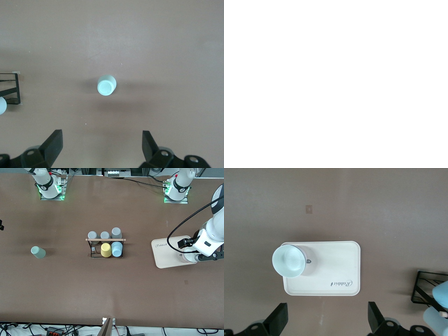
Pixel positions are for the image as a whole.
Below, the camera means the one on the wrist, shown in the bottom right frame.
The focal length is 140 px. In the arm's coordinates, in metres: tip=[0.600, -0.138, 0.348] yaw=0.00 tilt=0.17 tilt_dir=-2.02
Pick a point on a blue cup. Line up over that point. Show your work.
Blue cup: at (439, 302)
Spot straight below the gripper: (341, 247)
Offset right in the image ≈ 0.295 m
Offset up in the image ≈ -0.142 m
Image right, in the arm's axes = (cos(yaw), sin(yaw)) = (cos(0.00), sin(0.00)) = (1.000, 0.000)
Image up, in the arm's axes = (-sin(yaw), cos(yaw)) = (0.000, 1.000)
Move = offset right × image right + offset up × image up = 0.295 × (1.000, 0.000) + (-0.142) × (0.000, 1.000) = (0.295, -0.142) m
Target = tip + move = (0.600, -0.138) + (0.295, -0.142) = (0.895, -0.280) m
Distance to move = √(0.295² + (-0.142)²) = 0.327 m
Already lined up (within 0.02 m)? 0.327 ≥ 0.02, so no
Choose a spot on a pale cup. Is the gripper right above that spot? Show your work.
Pale cup: at (290, 260)
Spot straight below the gripper: (341, 247)
Offset right in the image ≈ -0.195 m
Offset up in the image ≈ -0.044 m
Image right, in the arm's axes = (cos(yaw), sin(yaw)) = (cos(0.00), sin(0.00)) = (1.000, 0.000)
Image up, in the arm's axes = (-sin(yaw), cos(yaw)) = (0.000, 1.000)
Move = offset right × image right + offset up × image up = -0.195 × (1.000, 0.000) + (-0.044) × (0.000, 1.000) = (-0.195, -0.044) m
Target = tip + move = (0.600, -0.138) + (-0.195, -0.044) = (0.405, -0.182) m
Distance to move = √((-0.195)² + (-0.044)²) = 0.200 m
Lined up (within 0.02 m)? 0.200 ≥ 0.02, so no
